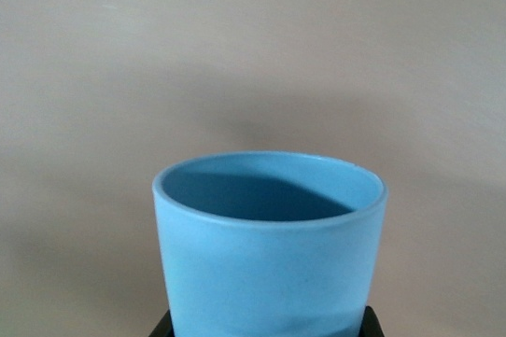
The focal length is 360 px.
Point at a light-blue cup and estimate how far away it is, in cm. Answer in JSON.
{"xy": [270, 233], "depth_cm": 9.7}
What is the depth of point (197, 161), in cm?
14.6
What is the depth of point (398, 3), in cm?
25.3
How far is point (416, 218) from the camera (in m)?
0.283
